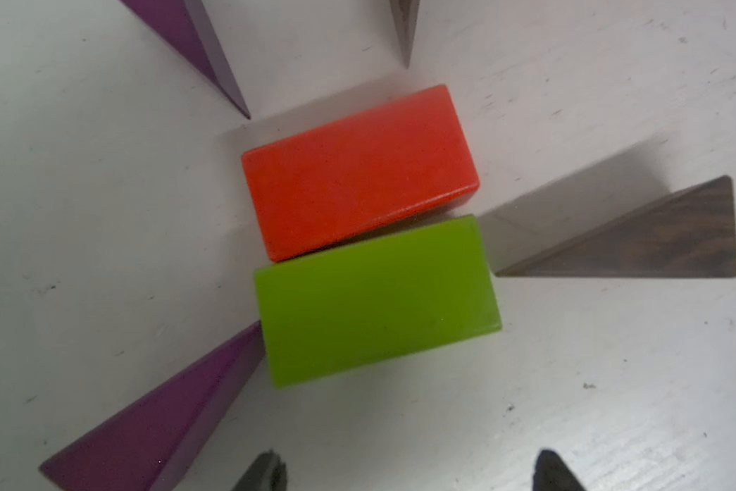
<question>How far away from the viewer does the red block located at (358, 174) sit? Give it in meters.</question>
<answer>Close to 0.128m.</answer>
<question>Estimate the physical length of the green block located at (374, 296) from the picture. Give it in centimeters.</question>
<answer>It's about 6.0cm long.</answer>
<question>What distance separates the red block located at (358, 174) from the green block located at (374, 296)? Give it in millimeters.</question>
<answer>Around 31mm, point to point.</answer>
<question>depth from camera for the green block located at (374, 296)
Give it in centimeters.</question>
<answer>Looks like 12.2cm.</answer>
